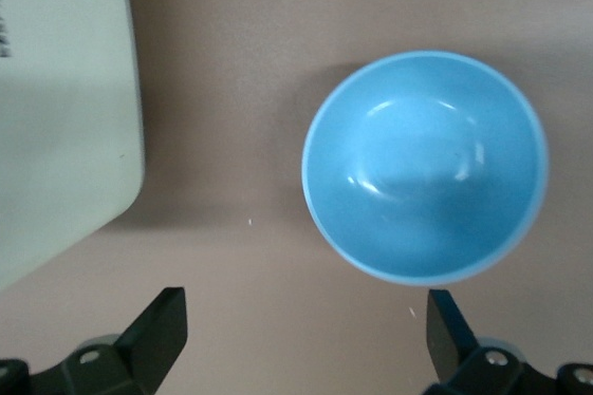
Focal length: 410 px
Looking at this photo, what's the depth of the blue bowl located at <426, 149> (cm)? Round it.

26 centimetres

width of the blue bowl located at <426, 149> (cm)? Round it.

14 centimetres

